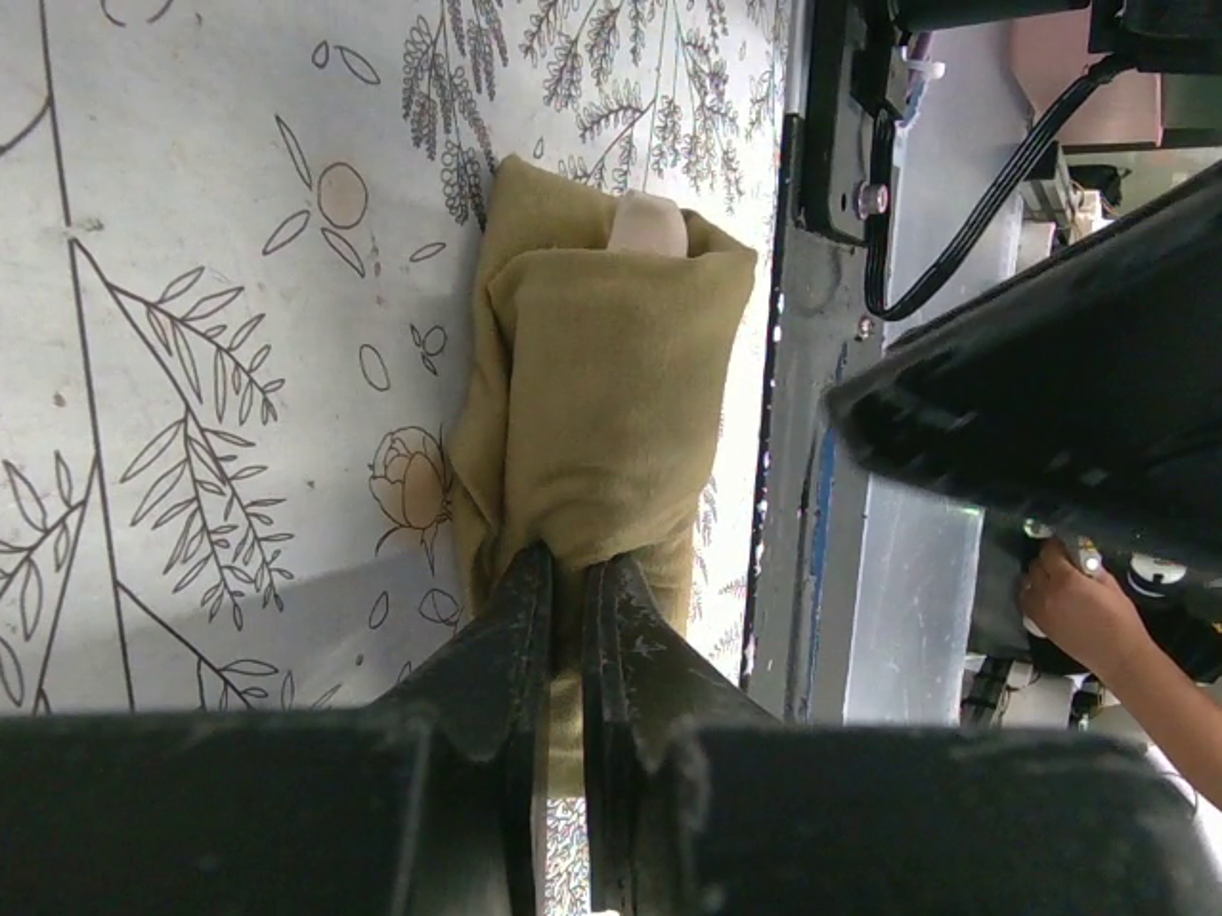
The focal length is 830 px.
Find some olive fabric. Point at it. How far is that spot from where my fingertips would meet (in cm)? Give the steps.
Where the fingertips would meet: pixel (579, 571), depth: about 14.9 cm
Olive fabric: pixel (584, 435), depth: about 13.4 cm
Ahead = object depth - fingertip depth = 13.4 - 14.9 = -1.5 cm
Right of the fingertips: about 0.1 cm
Down from the fingertips: about -2.4 cm
Distance = sqrt(ahead^2 + right^2 + down^2) = sqrt((-1.5)^2 + 0.1^2 + (-2.4)^2) = 2.8 cm
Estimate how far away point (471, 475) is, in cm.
14.3
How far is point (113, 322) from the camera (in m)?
0.094
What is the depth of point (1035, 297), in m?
0.092
